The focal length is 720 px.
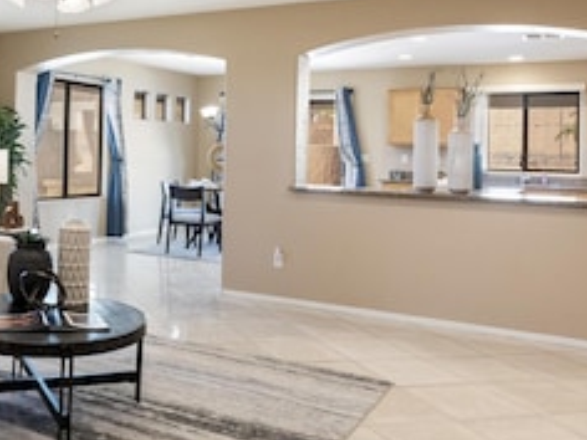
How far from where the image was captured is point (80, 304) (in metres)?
3.31

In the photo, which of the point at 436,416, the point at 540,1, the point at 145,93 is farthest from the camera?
the point at 145,93

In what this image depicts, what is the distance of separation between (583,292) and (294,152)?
6.97 ft

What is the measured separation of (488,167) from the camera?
10.2 meters

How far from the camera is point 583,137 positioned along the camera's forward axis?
9801 mm

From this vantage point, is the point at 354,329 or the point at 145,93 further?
the point at 145,93

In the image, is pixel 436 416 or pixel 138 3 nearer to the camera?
pixel 436 416

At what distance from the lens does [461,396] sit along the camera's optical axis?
409 cm

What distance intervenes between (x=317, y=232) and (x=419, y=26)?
5.58ft

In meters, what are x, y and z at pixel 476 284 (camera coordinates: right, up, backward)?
(1.18, -0.42, -5.49)

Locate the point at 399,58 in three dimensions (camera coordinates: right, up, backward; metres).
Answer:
(1.22, 2.04, -9.37)

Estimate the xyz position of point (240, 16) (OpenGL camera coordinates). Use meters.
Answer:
(-0.46, 1.69, -5.89)

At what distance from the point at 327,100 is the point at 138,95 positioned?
278 cm

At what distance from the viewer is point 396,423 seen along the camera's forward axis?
3.59m

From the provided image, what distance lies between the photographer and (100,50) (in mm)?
6422

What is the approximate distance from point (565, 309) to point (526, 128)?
17.0ft

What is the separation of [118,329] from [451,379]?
2092 mm

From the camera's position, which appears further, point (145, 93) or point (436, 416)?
point (145, 93)

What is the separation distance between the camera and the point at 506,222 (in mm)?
5395

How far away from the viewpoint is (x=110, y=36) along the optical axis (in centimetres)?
634

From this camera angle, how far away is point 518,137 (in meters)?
10.1

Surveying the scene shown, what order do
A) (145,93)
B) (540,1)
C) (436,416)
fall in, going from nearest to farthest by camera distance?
(436,416) → (540,1) → (145,93)

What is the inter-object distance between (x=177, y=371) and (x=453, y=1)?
3.21 m
